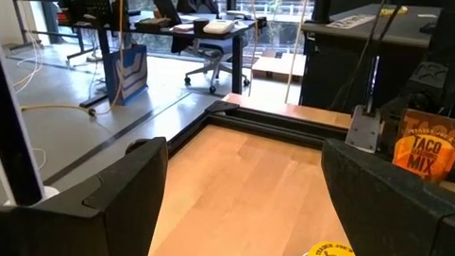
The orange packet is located 44.6 cm from the end effector's fingertips.
